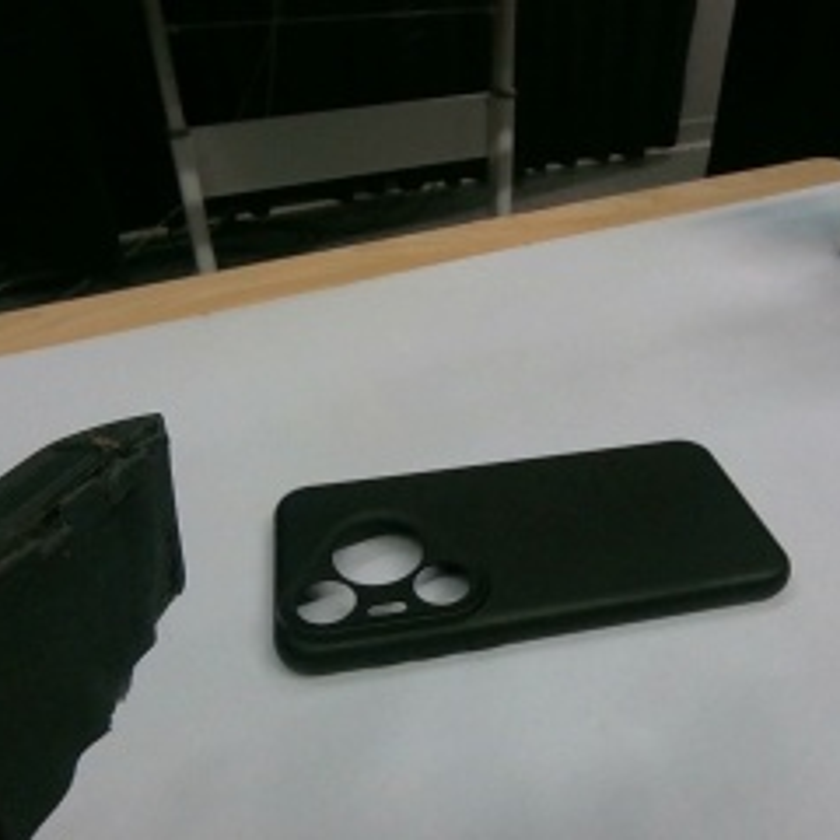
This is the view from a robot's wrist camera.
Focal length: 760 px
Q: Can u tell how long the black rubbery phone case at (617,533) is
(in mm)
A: Approximately 161mm.
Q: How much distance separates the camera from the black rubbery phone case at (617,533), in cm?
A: Approximately 25cm.
